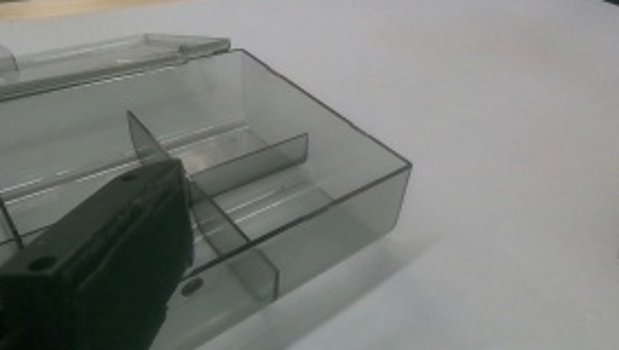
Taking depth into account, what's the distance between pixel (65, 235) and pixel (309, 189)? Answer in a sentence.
The segment joining pixel (65, 235) and pixel (309, 189) has a length of 167 mm.

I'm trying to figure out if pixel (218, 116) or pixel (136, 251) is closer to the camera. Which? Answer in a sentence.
From the camera's viewpoint, the closer of pixel (218, 116) and pixel (136, 251) is pixel (136, 251).

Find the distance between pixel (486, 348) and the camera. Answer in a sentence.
The range from the camera to pixel (486, 348) is 172 mm.

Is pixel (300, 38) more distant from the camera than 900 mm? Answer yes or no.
no

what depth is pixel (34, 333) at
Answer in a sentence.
Seen from the camera, pixel (34, 333) lies at a depth of 61 mm.

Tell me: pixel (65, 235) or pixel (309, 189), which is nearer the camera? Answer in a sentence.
Of the two, pixel (65, 235) and pixel (309, 189), the one nearest the camera is pixel (65, 235).

